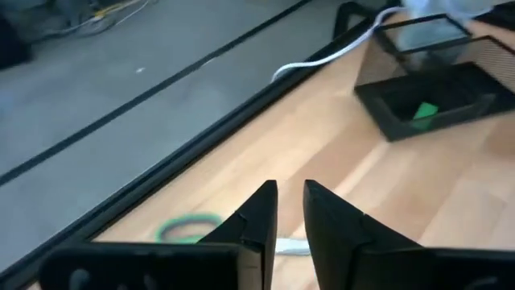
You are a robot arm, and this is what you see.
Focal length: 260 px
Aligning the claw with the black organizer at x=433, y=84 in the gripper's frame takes 23.4 cm right and 1.4 cm up.
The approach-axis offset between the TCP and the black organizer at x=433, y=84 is 27.8 cm.
